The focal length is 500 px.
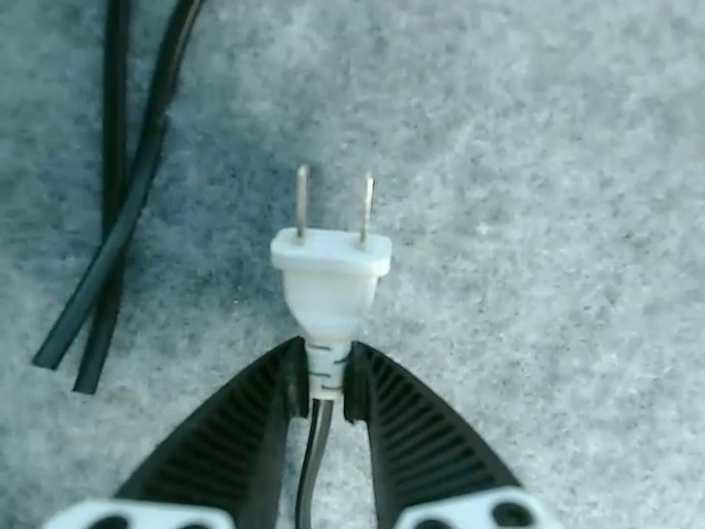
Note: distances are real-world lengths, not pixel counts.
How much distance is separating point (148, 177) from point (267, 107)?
38 millimetres

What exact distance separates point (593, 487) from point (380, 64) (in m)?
0.145

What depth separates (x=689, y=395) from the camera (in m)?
0.158

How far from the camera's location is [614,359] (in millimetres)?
155

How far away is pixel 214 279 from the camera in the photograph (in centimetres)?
14.3

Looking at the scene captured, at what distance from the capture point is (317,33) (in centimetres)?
14.0

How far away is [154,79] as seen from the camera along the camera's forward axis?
0.134m

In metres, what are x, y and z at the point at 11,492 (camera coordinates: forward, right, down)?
(0.142, -0.103, 0.066)

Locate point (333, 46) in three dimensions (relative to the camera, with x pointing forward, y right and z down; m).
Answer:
(0.140, -0.009, -0.061)

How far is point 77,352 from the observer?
0.141 meters

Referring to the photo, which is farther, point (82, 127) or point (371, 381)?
point (82, 127)

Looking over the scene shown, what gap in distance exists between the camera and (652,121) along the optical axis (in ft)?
0.490

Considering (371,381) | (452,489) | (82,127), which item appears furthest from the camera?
(82,127)

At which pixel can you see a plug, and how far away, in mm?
(328, 277), 112 mm

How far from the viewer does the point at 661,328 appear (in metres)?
0.155

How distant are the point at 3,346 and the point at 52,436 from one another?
0.095 feet

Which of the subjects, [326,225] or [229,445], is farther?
[326,225]

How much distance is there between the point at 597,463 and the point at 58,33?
0.201m
